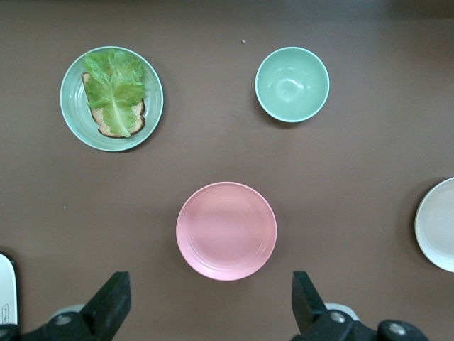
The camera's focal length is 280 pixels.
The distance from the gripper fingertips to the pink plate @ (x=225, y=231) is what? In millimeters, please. Close to 405 mm.
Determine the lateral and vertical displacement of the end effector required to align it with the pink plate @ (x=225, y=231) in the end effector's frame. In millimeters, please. It's 3 mm right and 91 mm down in the gripper's frame.
